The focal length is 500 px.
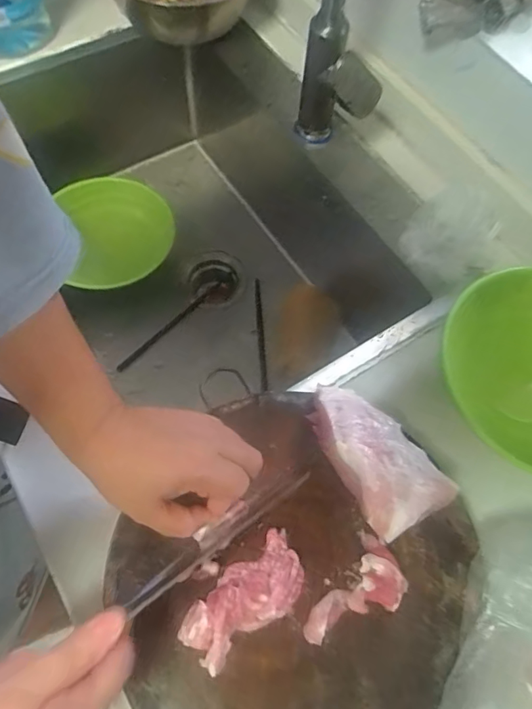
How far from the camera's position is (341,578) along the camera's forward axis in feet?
1.244

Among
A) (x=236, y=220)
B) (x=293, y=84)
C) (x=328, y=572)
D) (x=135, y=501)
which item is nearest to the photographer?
(x=135, y=501)

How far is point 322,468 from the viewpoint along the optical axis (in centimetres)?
41.4

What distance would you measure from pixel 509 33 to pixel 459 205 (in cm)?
16.5

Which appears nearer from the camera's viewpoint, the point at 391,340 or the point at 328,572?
the point at 328,572

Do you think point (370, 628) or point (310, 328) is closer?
point (370, 628)

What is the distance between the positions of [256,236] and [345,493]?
1.695 ft

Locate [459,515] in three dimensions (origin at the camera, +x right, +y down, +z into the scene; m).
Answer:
(0.156, 0.130, 0.402)

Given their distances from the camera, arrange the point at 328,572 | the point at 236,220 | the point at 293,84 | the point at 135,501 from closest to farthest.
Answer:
the point at 135,501
the point at 328,572
the point at 293,84
the point at 236,220

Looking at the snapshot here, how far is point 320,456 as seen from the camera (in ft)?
1.368

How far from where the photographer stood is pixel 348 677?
352 mm

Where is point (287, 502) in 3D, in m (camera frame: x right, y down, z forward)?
(0.017, 0.120, 0.405)

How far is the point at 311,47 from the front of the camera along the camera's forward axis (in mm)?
532

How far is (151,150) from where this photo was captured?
890 mm

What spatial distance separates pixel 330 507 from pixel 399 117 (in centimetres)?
48.5

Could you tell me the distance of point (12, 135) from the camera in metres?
0.279

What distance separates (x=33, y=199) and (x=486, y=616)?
40.0cm

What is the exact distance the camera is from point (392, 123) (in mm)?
631

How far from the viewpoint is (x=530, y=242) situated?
533 mm

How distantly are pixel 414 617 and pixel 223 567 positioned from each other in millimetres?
146

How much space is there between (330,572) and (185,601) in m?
0.111

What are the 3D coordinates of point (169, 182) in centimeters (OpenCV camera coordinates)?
(-16.7, -29.7, 85.7)
